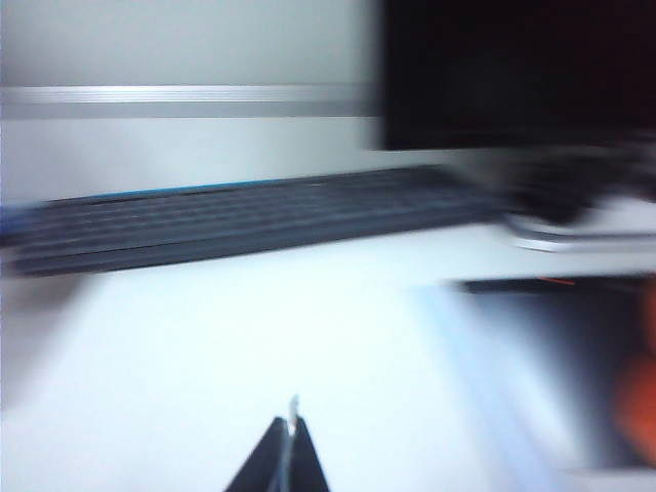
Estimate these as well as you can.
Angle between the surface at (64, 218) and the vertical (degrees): 89
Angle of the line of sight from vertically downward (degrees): 62
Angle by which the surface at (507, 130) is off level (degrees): 86
